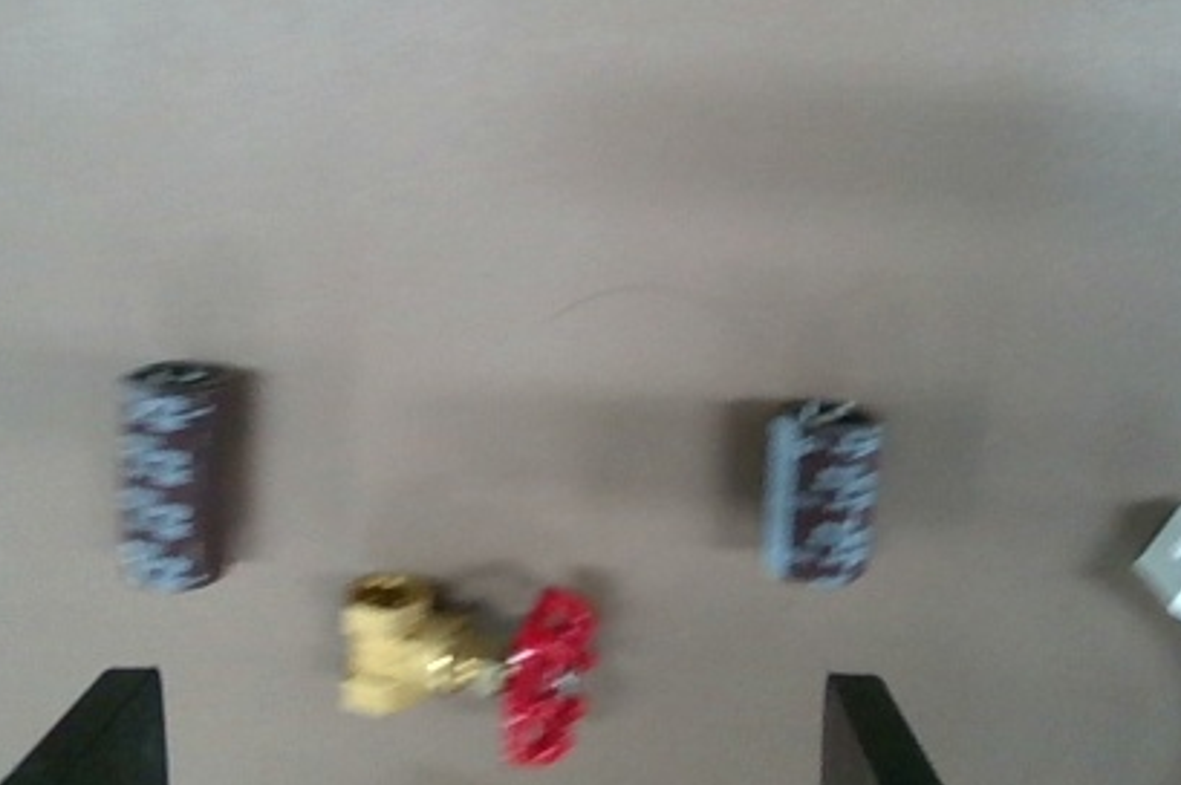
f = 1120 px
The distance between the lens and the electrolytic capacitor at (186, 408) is 12.2 inches.
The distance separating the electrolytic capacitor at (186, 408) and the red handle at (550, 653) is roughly 4.8 inches.
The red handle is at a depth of 12.1 inches.
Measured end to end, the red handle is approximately 1.9 inches.
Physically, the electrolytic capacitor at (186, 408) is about 2.6 inches in length.
